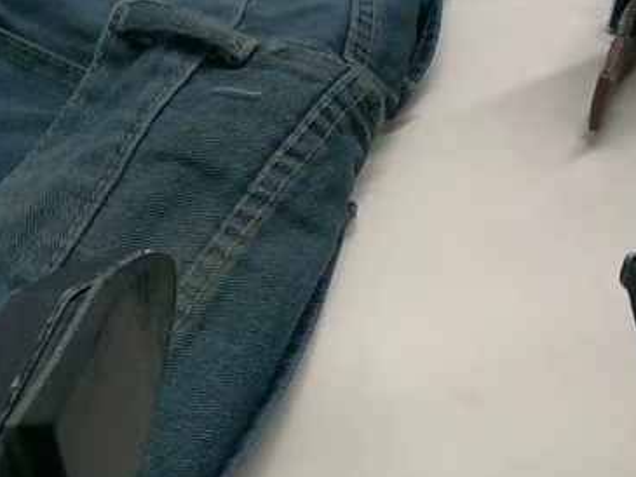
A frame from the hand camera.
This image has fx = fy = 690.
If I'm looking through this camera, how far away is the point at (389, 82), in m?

0.277 m

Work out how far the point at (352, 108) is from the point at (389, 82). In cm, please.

3.7 cm

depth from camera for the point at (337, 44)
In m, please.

0.282 m

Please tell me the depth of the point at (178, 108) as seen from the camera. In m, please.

0.249 m

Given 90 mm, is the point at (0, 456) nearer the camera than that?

yep

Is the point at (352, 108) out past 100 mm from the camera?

yep

